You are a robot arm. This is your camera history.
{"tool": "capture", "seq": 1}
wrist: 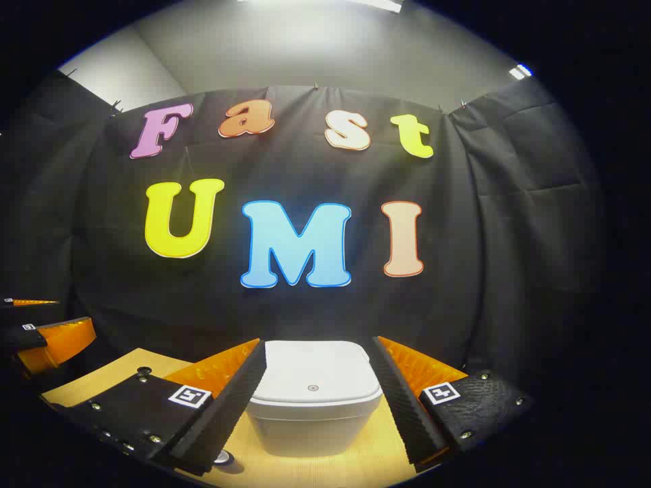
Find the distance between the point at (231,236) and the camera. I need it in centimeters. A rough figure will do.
60 cm
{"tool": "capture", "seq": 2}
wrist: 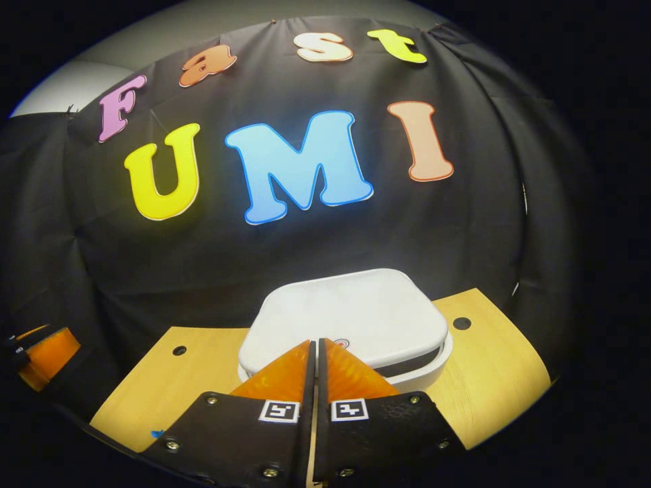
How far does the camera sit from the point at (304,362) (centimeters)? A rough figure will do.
11 cm
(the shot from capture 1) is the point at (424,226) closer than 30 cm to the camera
no
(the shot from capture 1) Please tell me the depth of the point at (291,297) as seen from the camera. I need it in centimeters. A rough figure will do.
63 cm
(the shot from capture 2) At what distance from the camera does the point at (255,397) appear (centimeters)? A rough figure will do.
7 cm
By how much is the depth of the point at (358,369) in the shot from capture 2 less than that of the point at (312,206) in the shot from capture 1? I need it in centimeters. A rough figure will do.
54 cm
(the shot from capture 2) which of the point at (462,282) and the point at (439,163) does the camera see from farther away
the point at (462,282)
